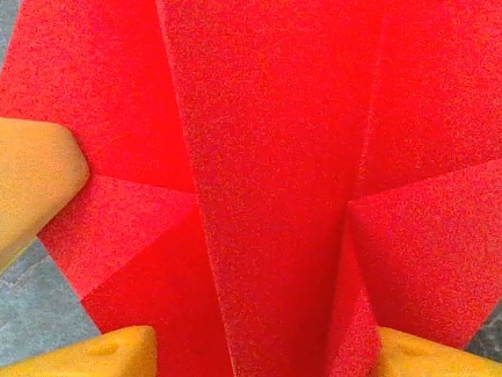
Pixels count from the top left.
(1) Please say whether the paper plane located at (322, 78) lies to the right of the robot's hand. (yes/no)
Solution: Yes
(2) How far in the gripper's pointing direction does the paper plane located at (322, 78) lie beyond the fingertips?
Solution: 21 millimeters
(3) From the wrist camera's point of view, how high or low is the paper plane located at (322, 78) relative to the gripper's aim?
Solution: Up by 51 millimeters
